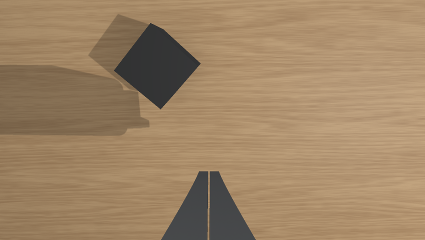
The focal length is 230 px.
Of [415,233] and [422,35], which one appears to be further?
[415,233]

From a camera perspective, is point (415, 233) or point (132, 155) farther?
point (415, 233)

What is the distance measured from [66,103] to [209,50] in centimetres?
11.0

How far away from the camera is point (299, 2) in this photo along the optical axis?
5.84 inches

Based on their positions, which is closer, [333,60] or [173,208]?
[333,60]

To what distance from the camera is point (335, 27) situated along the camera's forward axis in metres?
0.153

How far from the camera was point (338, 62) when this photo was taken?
0.159 meters

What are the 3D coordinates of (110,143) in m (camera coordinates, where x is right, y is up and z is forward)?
(-0.078, -0.017, 0.175)

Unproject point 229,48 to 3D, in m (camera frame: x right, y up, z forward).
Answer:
(0.012, 0.048, 0.156)

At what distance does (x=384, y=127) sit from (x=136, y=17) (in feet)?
0.640

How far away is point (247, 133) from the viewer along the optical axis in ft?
0.570

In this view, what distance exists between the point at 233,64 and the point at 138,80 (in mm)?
66

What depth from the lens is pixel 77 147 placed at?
0.176 m

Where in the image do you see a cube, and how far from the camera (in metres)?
(157, 65), 0.127 metres

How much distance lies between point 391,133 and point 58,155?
0.839ft

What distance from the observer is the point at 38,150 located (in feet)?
0.580

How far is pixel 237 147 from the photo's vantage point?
0.580 feet

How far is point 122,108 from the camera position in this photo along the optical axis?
16.8 centimetres
